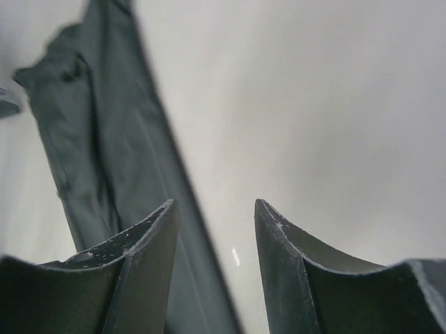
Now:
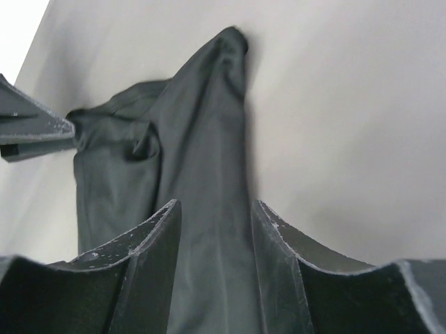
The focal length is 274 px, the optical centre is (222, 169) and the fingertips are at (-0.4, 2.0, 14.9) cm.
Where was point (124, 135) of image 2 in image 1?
[60, 68]
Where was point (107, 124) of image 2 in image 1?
[46, 66]
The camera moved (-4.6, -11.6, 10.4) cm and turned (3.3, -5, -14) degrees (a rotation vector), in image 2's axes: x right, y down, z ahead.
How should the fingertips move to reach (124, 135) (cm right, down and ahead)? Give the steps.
Same point in image 1: (60, 68)
Lens distortion: small
With the camera's turn undone = (60, 68) rotated by (-3.3, 5, 14) degrees = (119, 58)
Disparity in y = 58 - 135 = -77 px
Pixels from centre = 58 - 169 = -111 px
Depth = (focal length × move down - pixels from centre × move ahead) / disparity = (274 × (-11.6) - (-111) × 10.4) / (-77) = (-3178.4 - (-1154.4)) / (-77) = -2024 / (-77) = 26.3 cm
Right of the camera = (x - centre x) × depth / focal length = (124 - 222) × 26.3 / 274 = -9.4 cm
Down from the camera = (y - centre y) × depth / focal length = (135 - 169) × 26.3 / 274 = -3.3 cm
Offset = (right, down, depth) - fingertips = (-9.4, -3.3, 26.3) - (-0.4, 2.0, 14.9) = (-9.0, -5.3, 11.4) cm
If I closed now, would that point be between the fingertips? no
